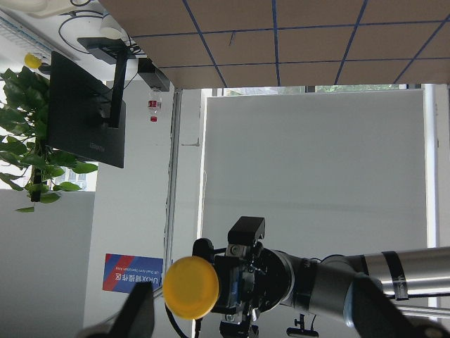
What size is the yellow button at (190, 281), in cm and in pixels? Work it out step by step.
Real size ≈ 6.5 cm
Edge pixels: (190, 256), (190, 319)
Apparent size = 319 - 256 = 63 px
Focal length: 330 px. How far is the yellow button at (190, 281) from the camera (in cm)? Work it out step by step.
Distance = focal length * real size / apparent size = 330 * 6.5 / 63 = 34.0 cm
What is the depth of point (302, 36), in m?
1.036
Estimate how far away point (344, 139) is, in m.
2.490
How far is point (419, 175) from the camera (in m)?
2.363
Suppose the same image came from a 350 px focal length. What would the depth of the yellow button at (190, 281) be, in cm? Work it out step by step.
Distance = focal length * real size / apparent size = 350 * 6.5 / 63 = 36.1 cm
